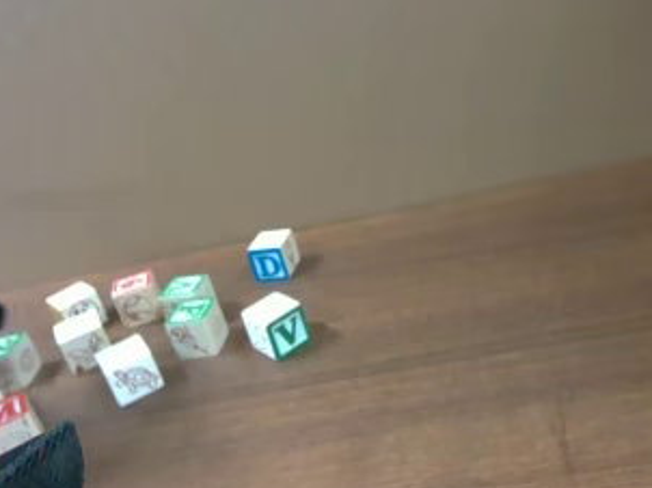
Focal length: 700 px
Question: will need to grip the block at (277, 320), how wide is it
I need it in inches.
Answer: A grasp on the block at (277, 320) requires a jaw opening of about 1.6 inches.

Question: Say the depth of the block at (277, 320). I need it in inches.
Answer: In this image, the depth of the block at (277, 320) is roughly 17.6 inches.

